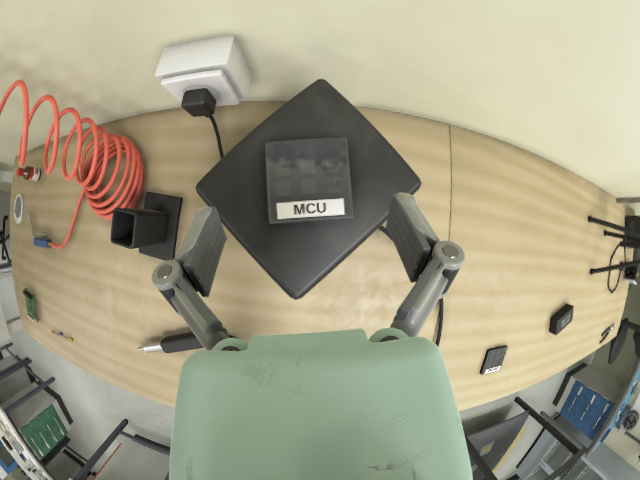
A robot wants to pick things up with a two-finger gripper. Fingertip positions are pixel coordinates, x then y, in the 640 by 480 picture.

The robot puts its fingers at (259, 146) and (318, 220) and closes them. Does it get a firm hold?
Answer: No

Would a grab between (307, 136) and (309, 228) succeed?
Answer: Yes

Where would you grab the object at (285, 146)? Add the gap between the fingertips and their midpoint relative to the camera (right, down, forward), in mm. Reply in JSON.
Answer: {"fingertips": [[257, 184], [359, 178]], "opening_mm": 90, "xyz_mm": [-10, -51, 206]}

